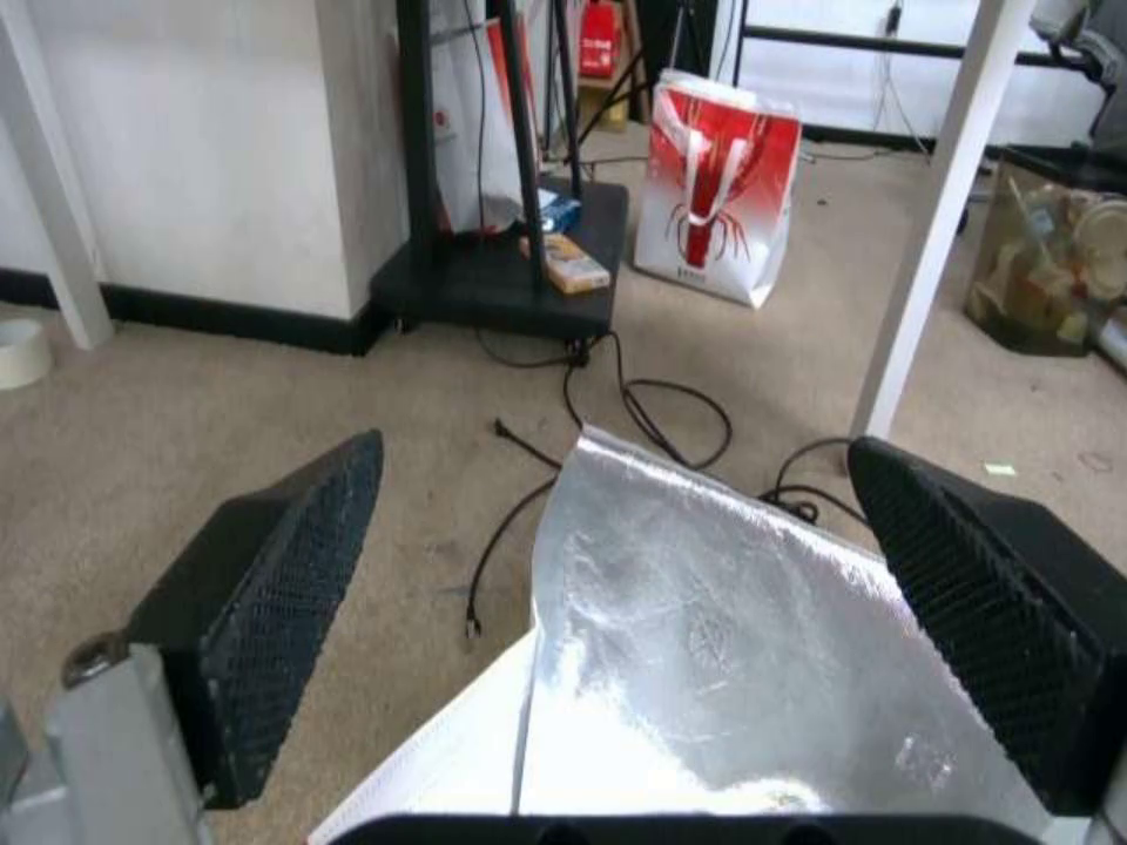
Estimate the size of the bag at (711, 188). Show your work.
Real size: about 29.4 cm
Edges: (646, 180), (789, 198)
Apparent size = sqrt((789 - 646)^2 + (198 - 180)^2) = 144 px
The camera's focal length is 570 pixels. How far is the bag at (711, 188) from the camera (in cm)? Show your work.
Distance from the camera = focal length * real size / apparent size = 570 * 29.4 / 144 = 116.4 cm
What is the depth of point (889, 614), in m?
0.240
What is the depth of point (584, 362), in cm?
98.9
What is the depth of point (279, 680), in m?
0.080
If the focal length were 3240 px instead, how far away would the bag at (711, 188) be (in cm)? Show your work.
Distance from the camera = focal length * real size / apparent size = 3240 * 29.4 / 144 = 661.5 cm
